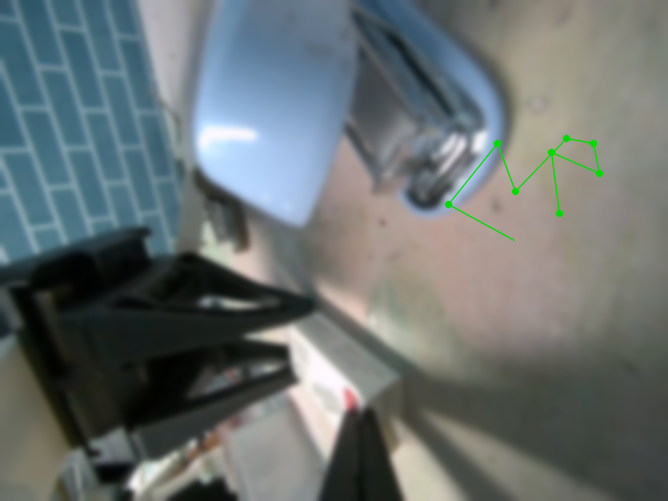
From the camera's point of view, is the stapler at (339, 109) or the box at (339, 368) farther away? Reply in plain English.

The box is more distant.

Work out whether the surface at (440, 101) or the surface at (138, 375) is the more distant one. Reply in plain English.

The farther one is the surface at (138, 375).

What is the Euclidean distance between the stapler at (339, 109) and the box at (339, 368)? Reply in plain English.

About 8.3 centimeters, straight-line.

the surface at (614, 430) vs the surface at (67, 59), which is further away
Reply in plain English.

The surface at (67, 59) sits farther back.

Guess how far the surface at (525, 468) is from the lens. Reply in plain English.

Somewhere near 5.8 centimeters.

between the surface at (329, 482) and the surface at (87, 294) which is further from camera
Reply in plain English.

The surface at (87, 294) lies farther out.

